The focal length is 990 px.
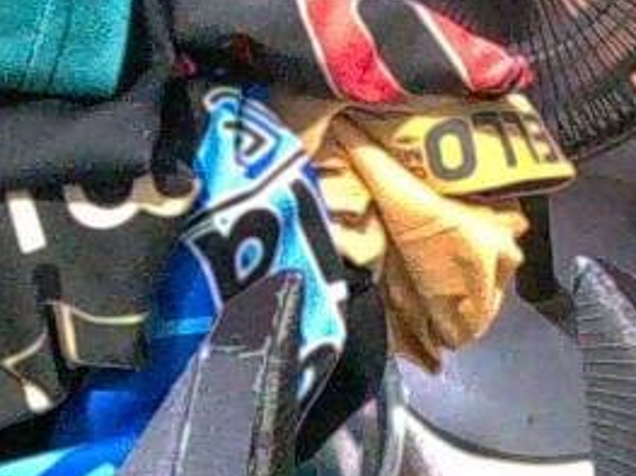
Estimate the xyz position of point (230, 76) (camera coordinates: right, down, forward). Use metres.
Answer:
(-0.028, -0.052, 0.312)

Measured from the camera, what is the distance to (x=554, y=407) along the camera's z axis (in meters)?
0.861

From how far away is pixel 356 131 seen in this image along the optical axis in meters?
0.349

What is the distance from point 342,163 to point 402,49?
5.0 centimetres

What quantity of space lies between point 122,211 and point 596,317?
0.166 meters

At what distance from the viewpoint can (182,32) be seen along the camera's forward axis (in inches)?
11.57

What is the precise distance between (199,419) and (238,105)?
0.737ft

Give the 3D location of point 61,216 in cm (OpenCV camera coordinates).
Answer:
(-6.4, -0.5, 24.4)

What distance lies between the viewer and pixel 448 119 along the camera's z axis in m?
0.341

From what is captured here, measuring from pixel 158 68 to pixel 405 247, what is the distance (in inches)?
5.18

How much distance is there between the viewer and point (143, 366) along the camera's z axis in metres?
0.267

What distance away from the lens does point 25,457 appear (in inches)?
10.90

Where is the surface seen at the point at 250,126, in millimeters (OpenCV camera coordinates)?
(-22, -35, 309)

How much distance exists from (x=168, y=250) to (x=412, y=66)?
113 millimetres

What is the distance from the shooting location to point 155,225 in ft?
0.830

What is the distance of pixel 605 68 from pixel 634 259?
1.119 feet

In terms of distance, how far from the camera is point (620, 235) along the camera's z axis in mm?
953

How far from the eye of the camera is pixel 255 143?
30.3 centimetres
